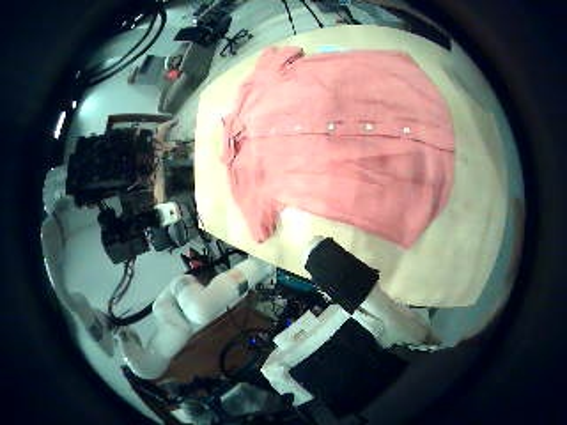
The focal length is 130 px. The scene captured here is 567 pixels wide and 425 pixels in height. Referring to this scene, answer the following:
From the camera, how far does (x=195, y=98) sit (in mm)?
1995

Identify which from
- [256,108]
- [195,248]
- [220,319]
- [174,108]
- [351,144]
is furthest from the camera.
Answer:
[174,108]

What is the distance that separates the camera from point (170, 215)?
0.139 m

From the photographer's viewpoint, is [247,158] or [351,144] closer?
[351,144]

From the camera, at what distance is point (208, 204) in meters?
0.574

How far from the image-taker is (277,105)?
0.300 meters

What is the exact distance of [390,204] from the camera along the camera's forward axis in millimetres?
205

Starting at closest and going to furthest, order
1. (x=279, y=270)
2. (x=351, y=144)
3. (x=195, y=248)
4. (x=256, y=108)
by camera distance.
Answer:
(x=351, y=144) → (x=256, y=108) → (x=279, y=270) → (x=195, y=248)

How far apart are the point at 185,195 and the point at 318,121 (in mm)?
2640

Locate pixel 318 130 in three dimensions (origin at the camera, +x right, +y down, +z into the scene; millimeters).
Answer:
(87, -172, 258)

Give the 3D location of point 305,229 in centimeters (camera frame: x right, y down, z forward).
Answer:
(6.8, 5.1, 32.5)

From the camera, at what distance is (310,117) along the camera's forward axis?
0.856 ft

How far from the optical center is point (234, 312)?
4.255 feet

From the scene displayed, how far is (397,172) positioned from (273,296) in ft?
1.956

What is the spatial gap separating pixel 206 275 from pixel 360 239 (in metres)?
1.636

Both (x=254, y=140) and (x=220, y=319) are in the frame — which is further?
(x=220, y=319)

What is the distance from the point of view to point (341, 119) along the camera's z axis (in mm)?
227

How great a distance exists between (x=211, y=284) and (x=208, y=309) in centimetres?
7.4

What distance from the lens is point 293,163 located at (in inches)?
12.04

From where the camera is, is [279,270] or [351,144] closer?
[351,144]

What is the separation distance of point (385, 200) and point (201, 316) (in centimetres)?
49.6

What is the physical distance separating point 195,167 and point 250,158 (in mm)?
414

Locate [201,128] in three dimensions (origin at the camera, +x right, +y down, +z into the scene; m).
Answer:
(-0.378, -0.394, 0.530)
